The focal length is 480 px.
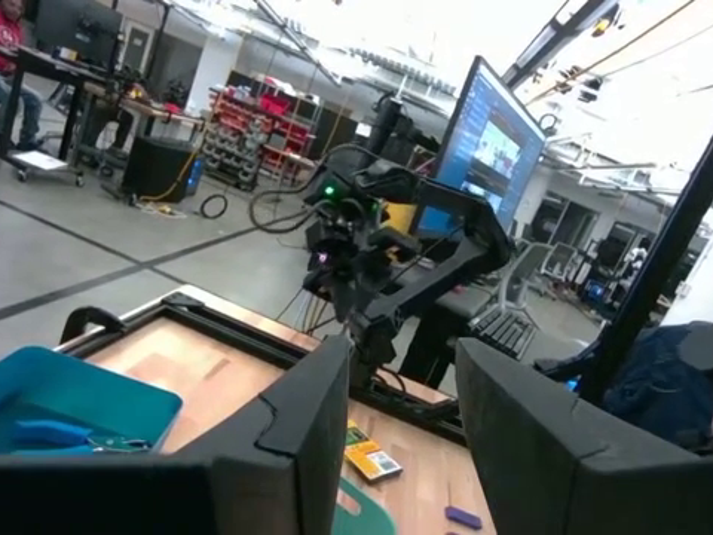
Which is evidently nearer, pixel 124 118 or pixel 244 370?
pixel 244 370

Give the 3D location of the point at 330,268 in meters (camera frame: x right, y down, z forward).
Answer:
(-0.038, 0.001, 0.715)

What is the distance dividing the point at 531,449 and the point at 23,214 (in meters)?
3.40

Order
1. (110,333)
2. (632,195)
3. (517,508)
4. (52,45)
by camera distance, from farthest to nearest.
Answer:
(632,195) > (52,45) > (110,333) > (517,508)

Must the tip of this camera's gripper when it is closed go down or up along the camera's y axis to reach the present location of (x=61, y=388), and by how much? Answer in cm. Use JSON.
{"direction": "down", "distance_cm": 11.2}

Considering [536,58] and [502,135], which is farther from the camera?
[536,58]

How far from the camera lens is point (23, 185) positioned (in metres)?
3.23

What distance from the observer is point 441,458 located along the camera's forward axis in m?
0.71

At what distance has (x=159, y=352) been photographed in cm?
71.3

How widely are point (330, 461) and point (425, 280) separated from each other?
707 mm

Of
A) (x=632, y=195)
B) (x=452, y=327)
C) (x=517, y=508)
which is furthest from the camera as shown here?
(x=632, y=195)

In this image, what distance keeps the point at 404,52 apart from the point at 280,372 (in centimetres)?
430.1

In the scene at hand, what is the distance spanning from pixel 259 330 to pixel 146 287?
194.0cm

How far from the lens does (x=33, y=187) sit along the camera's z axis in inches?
127.61

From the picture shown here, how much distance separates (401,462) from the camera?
2.196 feet

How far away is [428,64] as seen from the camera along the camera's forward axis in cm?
444.6

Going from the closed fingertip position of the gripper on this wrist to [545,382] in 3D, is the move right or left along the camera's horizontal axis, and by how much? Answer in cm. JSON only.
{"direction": "right", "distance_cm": 2.1}

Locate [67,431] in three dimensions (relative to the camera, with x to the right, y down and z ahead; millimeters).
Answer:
(-282, 160, 465)

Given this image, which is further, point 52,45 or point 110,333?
point 52,45

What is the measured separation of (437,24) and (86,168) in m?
3.24

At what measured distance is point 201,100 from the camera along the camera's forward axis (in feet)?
15.30

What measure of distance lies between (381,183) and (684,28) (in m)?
4.07

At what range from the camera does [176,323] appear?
0.81 meters

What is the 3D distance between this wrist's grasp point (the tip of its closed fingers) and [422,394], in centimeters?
77.0

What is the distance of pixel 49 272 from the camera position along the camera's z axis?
2.34 metres

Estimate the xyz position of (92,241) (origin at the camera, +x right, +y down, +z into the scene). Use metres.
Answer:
(-1.553, -0.153, 2.829)

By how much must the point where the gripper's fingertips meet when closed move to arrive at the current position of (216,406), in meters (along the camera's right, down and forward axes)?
(-0.200, 0.167, 0.536)
